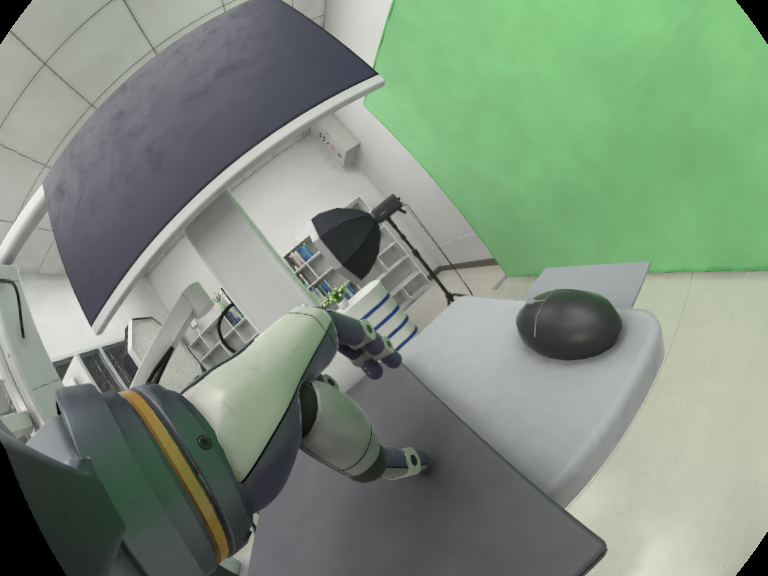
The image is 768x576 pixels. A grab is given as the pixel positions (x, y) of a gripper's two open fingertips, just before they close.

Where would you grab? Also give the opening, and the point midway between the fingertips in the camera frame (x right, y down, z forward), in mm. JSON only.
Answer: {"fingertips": [[565, 375], [613, 293]], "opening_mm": 83, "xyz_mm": [152, 31, 156]}

